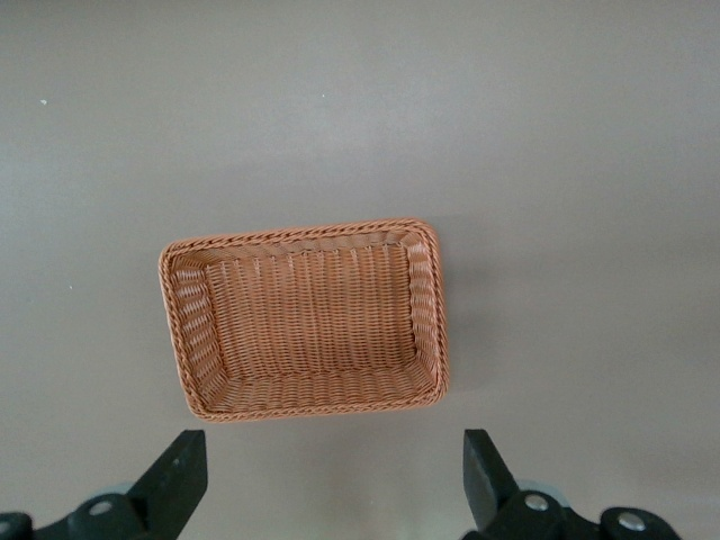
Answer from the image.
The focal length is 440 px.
Q: How long is the brown basket at pixel <422, 295>, as best you can tell, in meters?
A: Roughly 0.342 m at its longest.
Q: Find the true width of the brown basket at pixel <422, 295>. Use meters.
A: Probably around 0.239 m.
